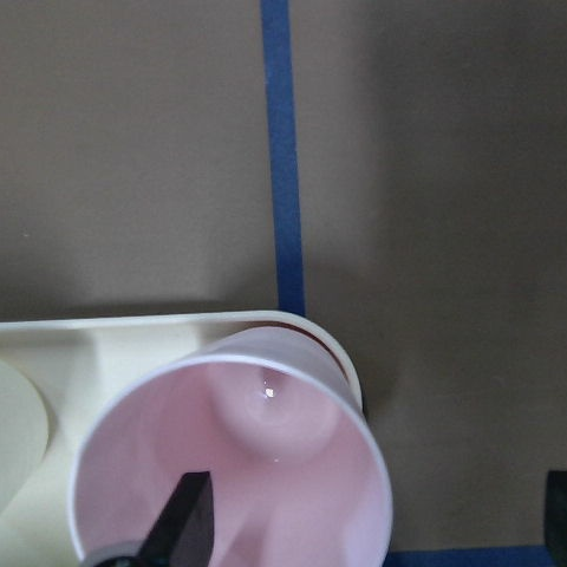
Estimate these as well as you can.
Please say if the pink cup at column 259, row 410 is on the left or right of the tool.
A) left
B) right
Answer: A) left
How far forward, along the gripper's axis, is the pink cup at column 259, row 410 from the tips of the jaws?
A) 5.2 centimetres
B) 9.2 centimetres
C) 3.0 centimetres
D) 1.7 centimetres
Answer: A) 5.2 centimetres
